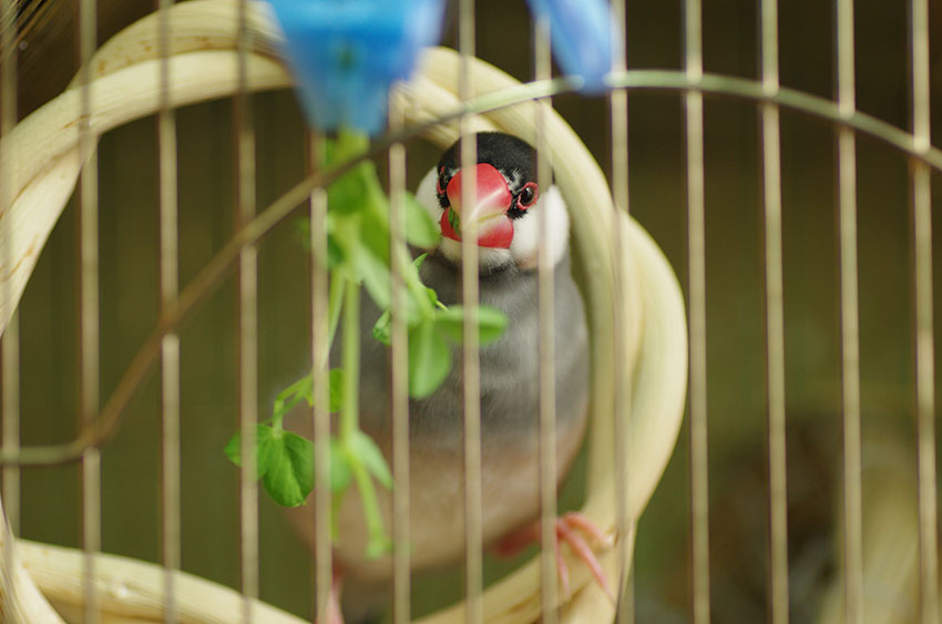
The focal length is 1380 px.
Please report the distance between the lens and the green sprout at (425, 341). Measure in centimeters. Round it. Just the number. 29
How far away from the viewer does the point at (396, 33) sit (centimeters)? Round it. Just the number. 27
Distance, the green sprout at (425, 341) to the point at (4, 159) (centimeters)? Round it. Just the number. 15
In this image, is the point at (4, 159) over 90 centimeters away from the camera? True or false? False.
